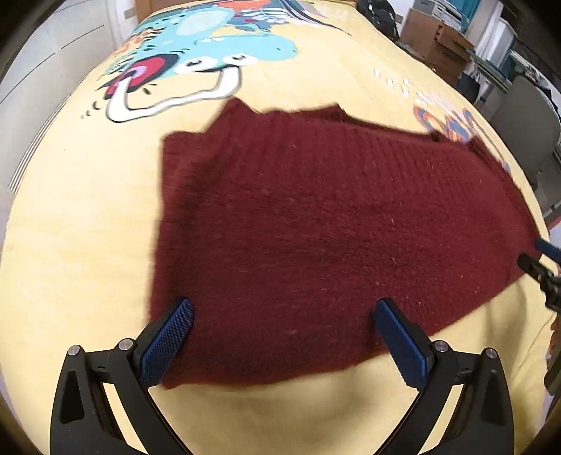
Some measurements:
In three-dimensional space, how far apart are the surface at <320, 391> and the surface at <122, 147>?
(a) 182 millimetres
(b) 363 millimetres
(b) 363 millimetres
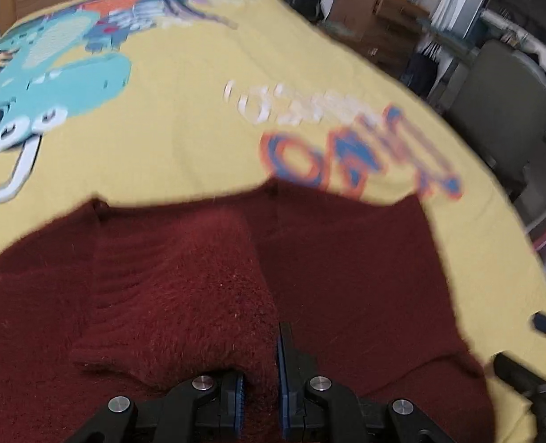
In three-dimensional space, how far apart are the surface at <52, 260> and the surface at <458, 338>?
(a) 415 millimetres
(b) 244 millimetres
(a) 415 millimetres
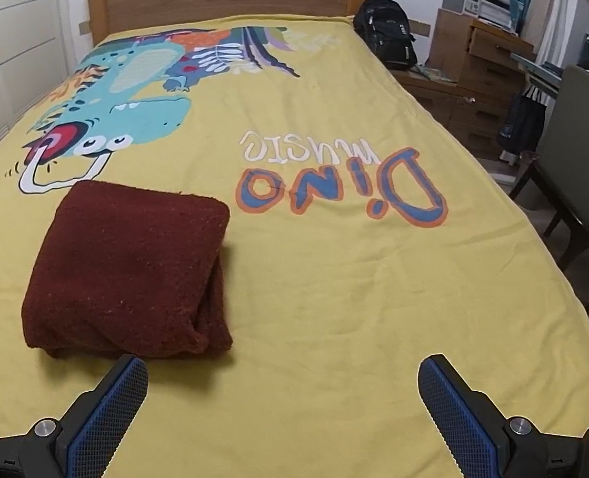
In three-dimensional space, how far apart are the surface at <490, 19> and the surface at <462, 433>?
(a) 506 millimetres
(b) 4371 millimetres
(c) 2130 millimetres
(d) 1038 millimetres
(c) 2130 millimetres
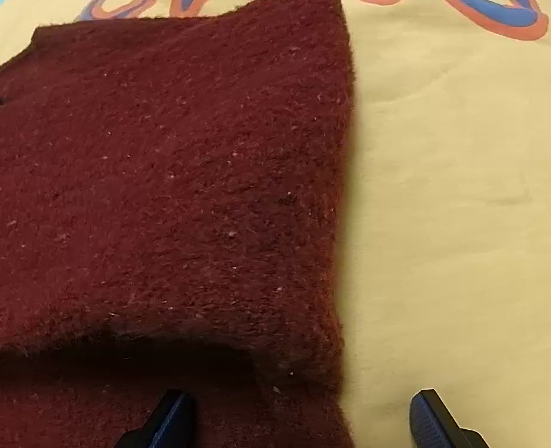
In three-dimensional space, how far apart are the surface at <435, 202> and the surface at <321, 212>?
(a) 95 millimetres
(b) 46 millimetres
(b) 46 millimetres
